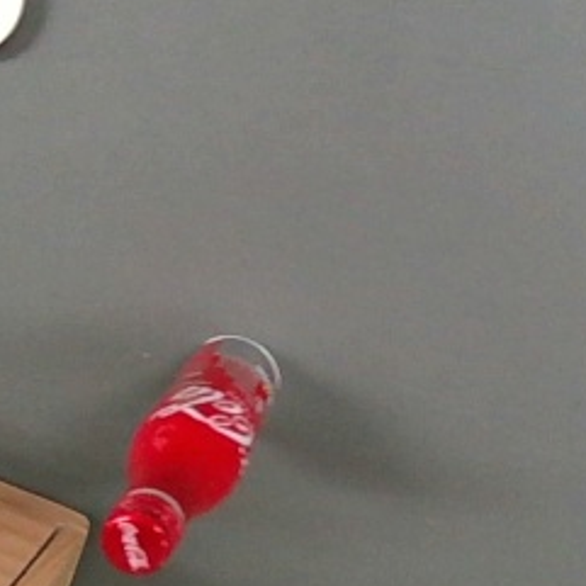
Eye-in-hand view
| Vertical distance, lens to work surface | 50 cm. |
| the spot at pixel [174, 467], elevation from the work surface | 13 cm. |
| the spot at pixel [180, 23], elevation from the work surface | 0 cm. |
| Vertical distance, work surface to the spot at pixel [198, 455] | 12 cm. |
